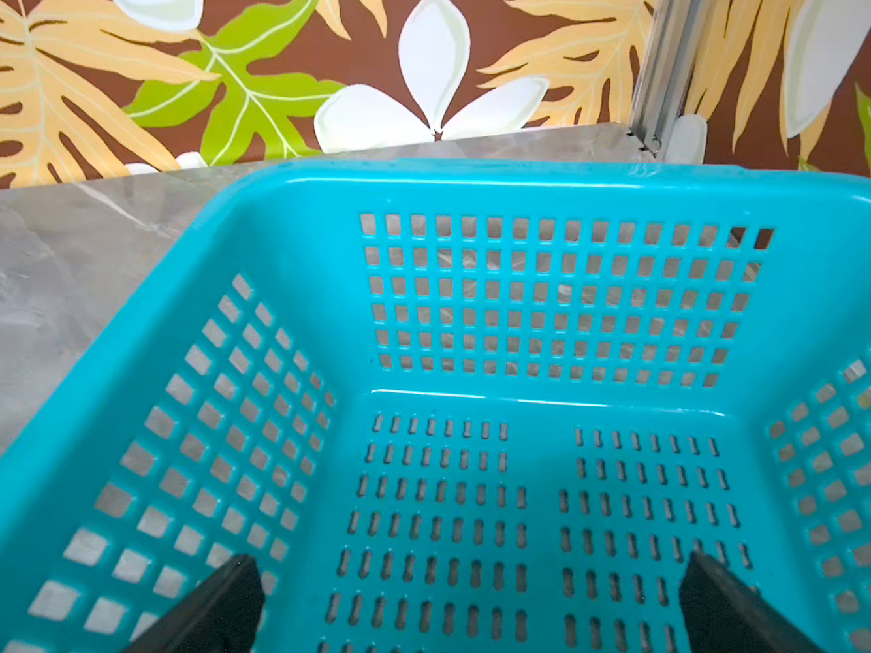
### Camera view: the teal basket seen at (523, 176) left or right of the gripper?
Should be right.

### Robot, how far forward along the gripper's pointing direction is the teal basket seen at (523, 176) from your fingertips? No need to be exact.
Looks like 11 cm.

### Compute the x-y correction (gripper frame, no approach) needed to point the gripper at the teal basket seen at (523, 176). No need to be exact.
Go 2 cm right and 6 cm up.

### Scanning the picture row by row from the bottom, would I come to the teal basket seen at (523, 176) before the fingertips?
No.

